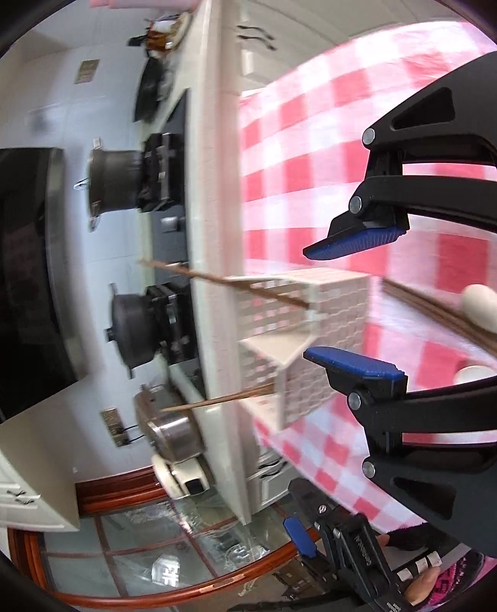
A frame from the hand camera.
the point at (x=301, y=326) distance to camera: 288 millimeters
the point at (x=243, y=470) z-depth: 608 millimeters
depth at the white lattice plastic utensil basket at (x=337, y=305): 216 millimeters
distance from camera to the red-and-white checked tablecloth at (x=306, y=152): 282 millimeters
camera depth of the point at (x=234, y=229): 446 millimeters
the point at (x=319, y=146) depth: 262 millimeters
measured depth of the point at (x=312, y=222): 310 millimeters
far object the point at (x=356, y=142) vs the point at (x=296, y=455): The point at (x=296, y=455)
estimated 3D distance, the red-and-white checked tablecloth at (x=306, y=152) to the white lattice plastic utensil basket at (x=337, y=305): 229 millimeters
